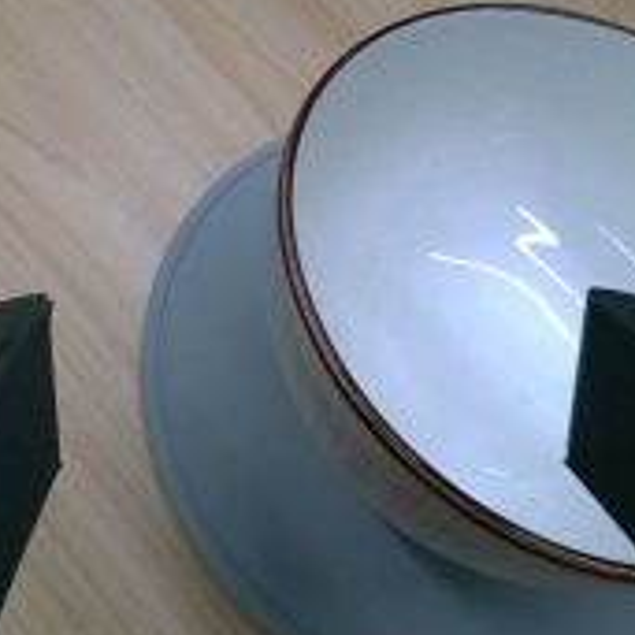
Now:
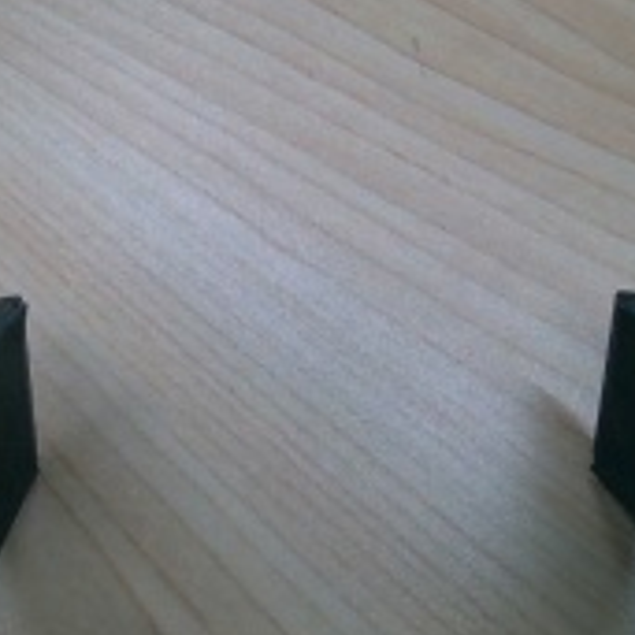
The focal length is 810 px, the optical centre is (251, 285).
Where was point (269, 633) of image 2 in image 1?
out of view
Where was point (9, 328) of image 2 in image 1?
on the gripper
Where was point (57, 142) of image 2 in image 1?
out of view
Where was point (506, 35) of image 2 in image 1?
out of view
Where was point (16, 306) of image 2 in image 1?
on the gripper
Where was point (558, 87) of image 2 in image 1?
out of view
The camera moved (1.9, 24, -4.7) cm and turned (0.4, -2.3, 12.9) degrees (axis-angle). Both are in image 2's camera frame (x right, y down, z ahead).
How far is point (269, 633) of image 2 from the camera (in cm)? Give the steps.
In image 1: out of view, so can't triangulate
Depth by eye ~ 9.4 cm
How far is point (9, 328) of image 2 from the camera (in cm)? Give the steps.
In image 1: it moves with the camera, so can't triangulate
Depth by eye ~ 8.3 cm
